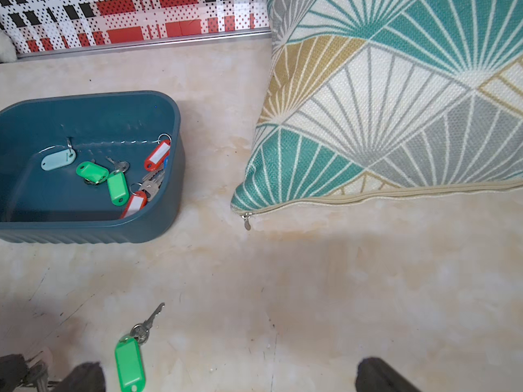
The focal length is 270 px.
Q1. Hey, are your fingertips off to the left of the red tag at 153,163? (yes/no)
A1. No.

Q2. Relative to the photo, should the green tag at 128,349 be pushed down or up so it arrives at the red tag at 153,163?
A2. Up.

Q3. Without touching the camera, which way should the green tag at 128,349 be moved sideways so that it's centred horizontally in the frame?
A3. Right.

